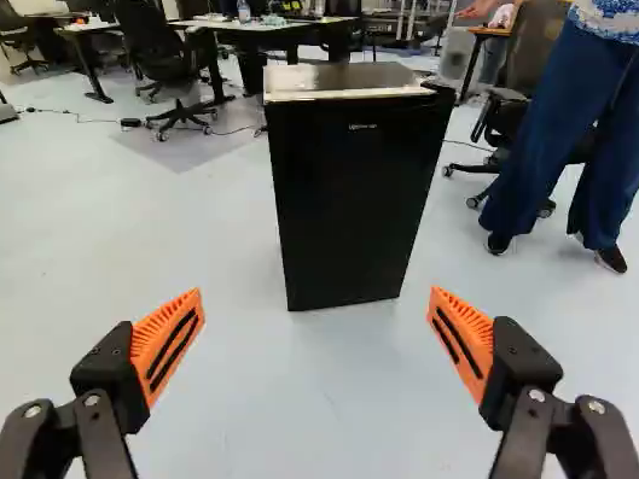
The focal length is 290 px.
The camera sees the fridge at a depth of three feet.
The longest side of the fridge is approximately three feet.
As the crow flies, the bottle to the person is seven feet.
